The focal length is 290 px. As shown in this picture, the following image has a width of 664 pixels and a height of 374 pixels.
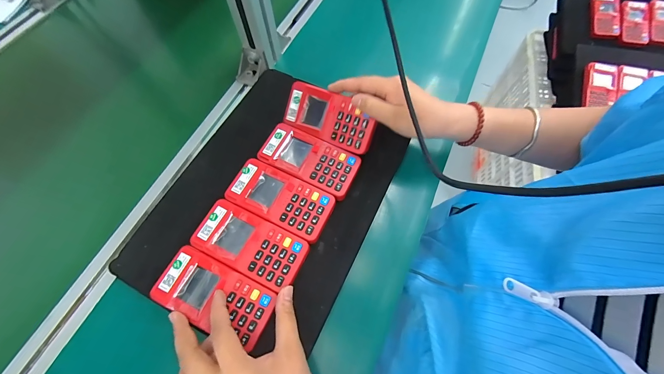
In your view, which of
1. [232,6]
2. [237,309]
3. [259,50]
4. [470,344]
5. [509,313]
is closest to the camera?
[509,313]

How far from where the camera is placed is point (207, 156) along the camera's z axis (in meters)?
0.393

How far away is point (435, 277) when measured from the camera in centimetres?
35.4

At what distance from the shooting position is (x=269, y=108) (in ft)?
1.405

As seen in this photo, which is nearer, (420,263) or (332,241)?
(332,241)

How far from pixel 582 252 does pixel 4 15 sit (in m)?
0.873

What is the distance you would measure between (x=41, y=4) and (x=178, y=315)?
623mm

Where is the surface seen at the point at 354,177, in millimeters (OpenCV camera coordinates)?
(28, -11, 355)

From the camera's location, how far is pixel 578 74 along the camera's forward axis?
0.720 metres

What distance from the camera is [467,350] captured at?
0.241 meters

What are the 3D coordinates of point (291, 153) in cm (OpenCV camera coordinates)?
(-5.1, -4.2, 36.0)

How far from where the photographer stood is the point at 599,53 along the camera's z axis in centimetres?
67.7

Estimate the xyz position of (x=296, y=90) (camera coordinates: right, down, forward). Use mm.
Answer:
(-46, -125, 372)

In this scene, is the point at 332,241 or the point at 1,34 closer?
the point at 332,241

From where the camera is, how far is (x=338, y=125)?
1.181 feet

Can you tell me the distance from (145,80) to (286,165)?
1.911ft

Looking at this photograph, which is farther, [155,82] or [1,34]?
[155,82]

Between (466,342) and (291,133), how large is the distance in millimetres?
292

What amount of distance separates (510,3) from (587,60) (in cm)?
120.4

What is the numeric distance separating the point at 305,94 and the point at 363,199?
0.504 ft

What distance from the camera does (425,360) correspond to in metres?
0.310

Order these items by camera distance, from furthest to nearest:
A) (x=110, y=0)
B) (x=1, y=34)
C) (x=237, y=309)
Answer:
(x=110, y=0) → (x=1, y=34) → (x=237, y=309)

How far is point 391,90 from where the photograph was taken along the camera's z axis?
0.322m
